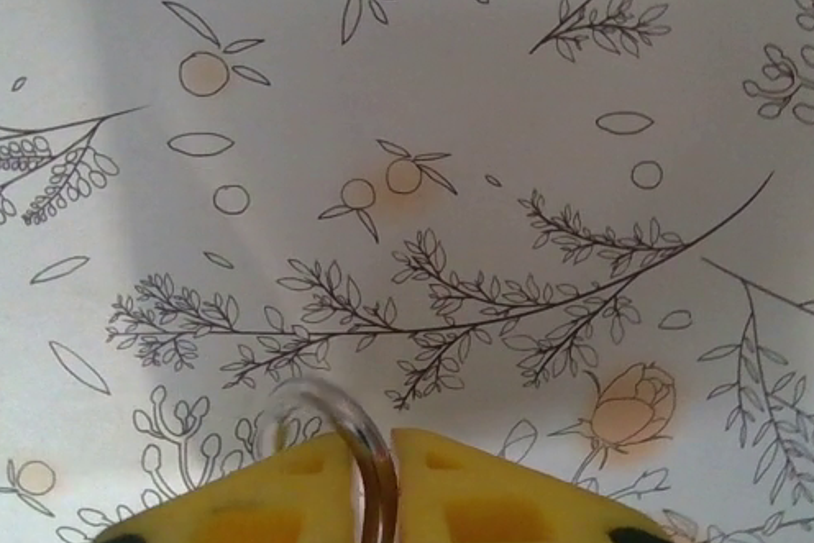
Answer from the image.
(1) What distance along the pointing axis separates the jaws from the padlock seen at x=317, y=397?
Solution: 2.6 cm from the fingertips.
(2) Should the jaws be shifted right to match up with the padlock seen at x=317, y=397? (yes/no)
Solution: no
